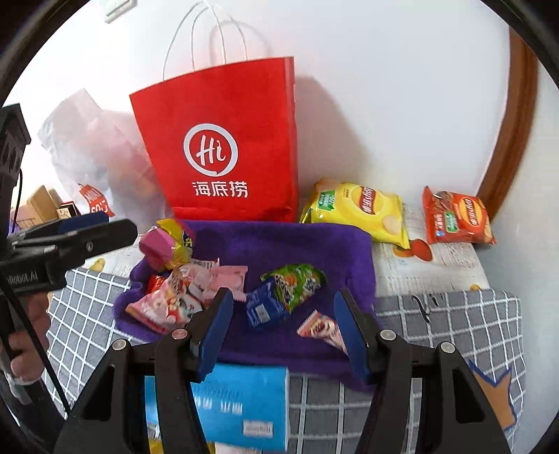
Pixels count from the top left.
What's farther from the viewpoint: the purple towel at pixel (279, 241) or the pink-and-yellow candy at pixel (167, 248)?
purple towel

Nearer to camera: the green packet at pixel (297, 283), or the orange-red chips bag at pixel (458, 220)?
green packet

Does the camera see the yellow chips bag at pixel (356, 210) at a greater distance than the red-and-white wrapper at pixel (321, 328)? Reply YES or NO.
YES.

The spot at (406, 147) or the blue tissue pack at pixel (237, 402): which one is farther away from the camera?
spot at (406, 147)

